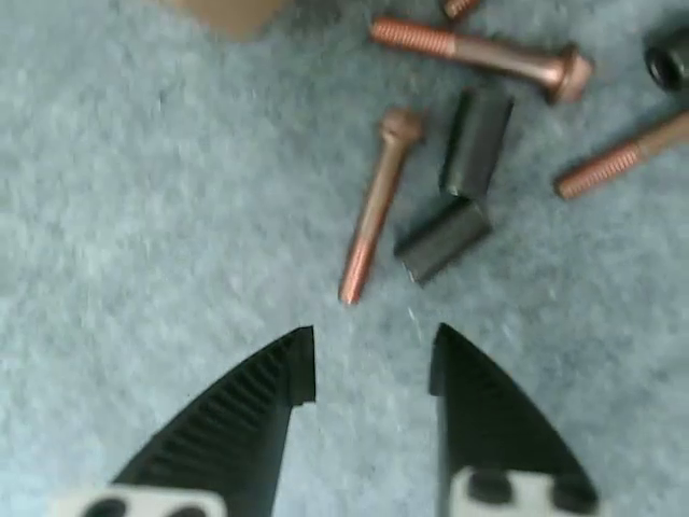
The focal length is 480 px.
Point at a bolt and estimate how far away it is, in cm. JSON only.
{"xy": [373, 210], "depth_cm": 18.0}
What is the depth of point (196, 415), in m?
0.096
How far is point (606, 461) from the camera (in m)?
0.210
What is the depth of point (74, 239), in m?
0.200
